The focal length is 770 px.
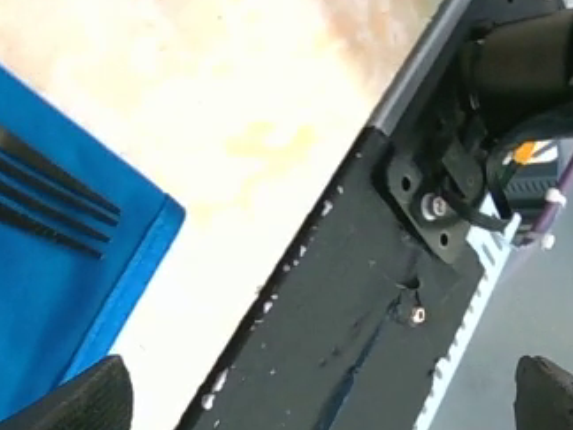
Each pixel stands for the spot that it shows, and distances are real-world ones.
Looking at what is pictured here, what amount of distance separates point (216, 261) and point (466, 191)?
14.8 cm

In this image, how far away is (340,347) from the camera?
0.338 m

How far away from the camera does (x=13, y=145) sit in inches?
9.00

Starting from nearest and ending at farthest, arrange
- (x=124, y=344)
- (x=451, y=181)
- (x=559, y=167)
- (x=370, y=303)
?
(x=124, y=344)
(x=370, y=303)
(x=451, y=181)
(x=559, y=167)

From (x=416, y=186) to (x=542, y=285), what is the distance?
147 mm

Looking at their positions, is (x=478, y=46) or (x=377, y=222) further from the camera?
(x=478, y=46)

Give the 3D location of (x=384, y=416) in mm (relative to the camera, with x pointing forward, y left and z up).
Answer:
(355, -47, -96)

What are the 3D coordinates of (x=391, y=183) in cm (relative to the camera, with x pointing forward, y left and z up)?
(35.4, -4.9, 1.4)

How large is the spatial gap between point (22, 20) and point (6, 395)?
0.114 metres

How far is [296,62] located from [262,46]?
0.019m

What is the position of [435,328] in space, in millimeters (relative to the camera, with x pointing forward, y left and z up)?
(382, -76, -58)

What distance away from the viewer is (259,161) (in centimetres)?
31.1

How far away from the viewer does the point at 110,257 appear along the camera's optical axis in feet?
0.779

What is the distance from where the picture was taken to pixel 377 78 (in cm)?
36.3

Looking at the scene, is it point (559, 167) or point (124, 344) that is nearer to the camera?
point (124, 344)

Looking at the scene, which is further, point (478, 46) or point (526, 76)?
point (478, 46)

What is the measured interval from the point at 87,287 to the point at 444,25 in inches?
9.69

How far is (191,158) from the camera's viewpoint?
0.289 metres

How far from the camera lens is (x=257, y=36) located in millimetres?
312

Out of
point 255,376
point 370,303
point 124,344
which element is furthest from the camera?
point 370,303

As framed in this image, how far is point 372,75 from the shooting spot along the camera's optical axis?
36.0 centimetres

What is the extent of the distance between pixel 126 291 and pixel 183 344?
0.055m

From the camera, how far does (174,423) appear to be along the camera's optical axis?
0.918 feet
